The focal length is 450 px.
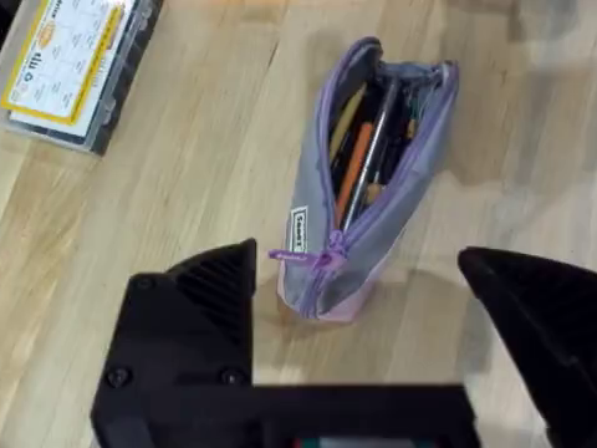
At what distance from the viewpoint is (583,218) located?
1.275ft

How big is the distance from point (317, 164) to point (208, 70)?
20.7 cm

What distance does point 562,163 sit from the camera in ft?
1.311

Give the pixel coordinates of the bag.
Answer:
(371, 187)

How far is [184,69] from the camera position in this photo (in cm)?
46.3

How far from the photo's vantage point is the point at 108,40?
0.438m

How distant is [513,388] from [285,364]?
0.178m

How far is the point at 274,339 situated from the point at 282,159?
6.48 inches

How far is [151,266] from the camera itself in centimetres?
42.1

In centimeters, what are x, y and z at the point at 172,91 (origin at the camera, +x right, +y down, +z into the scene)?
(-13.0, -13.7, 45.8)

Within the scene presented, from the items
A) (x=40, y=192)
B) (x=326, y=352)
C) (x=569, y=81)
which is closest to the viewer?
(x=326, y=352)

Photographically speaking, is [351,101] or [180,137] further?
[180,137]

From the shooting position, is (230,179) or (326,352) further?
(230,179)

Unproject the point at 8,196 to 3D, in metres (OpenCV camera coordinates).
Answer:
(-0.308, -0.030, 0.455)

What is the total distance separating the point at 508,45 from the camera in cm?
42.7

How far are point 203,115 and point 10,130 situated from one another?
21.3cm

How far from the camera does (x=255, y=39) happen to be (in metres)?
0.460

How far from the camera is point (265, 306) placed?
1.314 ft
